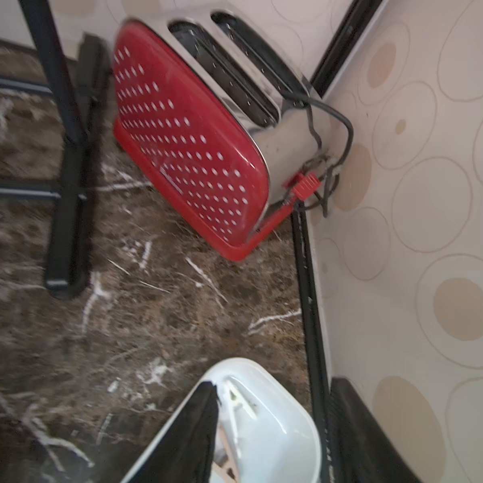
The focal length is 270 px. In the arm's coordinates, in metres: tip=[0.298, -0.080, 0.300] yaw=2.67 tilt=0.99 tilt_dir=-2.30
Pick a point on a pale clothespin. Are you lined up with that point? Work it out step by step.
Pale clothespin: pixel (239, 397)
Where the gripper would land, going straight down: (189, 388)
Error right in the picture ~ 0.062 m
Error up in the picture ~ -0.009 m
Picture right, in the arm's axes = (cos(yaw), sin(yaw)) = (cos(2.67), sin(2.67)) = (-0.891, 0.454)
Picture up, in the arm's axes = (-sin(yaw), cos(yaw)) = (-0.454, -0.891)
Move = error right * picture right + error up * picture up = 0.062 * (-0.891, 0.454) + (-0.009) * (-0.454, -0.891) = (-0.051, 0.036) m
Goal = tip + move = (0.298, -0.080) + (-0.051, 0.036) = (0.247, -0.044) m
Length of the move = sqrt((-0.051)**2 + 0.036**2) = 0.062 m
Lined up (within 0.02 m)? 0.062 >= 0.02, so no
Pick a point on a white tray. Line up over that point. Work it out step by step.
White tray: pixel (289, 434)
Where the gripper would land, going straight down: (189, 388)
Error right in the picture ~ 0.129 m
Error up in the picture ~ -0.048 m
Picture right, in the arm's axes = (cos(yaw), sin(yaw)) = (cos(2.67), sin(2.67)) = (-0.891, 0.454)
Picture up, in the arm's axes = (-sin(yaw), cos(yaw)) = (-0.454, -0.891)
Move = error right * picture right + error up * picture up = 0.129 * (-0.891, 0.454) + (-0.048) * (-0.454, -0.891) = (-0.093, 0.101) m
Goal = tip + move = (0.298, -0.080) + (-0.093, 0.101) = (0.205, 0.021) m
Length of the move = sqrt((-0.093)**2 + 0.101**2) = 0.137 m
Lined up already (within 0.02 m)? 0.137 >= 0.02, so no
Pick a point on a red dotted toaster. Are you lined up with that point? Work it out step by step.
Red dotted toaster: pixel (188, 142)
Where the gripper would land, going straight down: (189, 388)
Error right in the picture ~ -0.048 m
Error up in the picture ~ 0.225 m
Picture right, in the arm's axes = (cos(yaw), sin(yaw)) = (cos(2.67), sin(2.67)) = (-0.891, 0.454)
Picture up, in the arm's axes = (-sin(yaw), cos(yaw)) = (-0.454, -0.891)
Move = error right * picture right + error up * picture up = -0.048 * (-0.891, 0.454) + 0.225 * (-0.454, -0.891) = (-0.059, -0.222) m
Goal = tip + move = (0.298, -0.080) + (-0.059, -0.222) = (0.239, -0.302) m
Length of the move = sqrt((-0.059)**2 + (-0.222)**2) = 0.230 m
Lined up (within 0.02 m)? 0.230 >= 0.02, so no
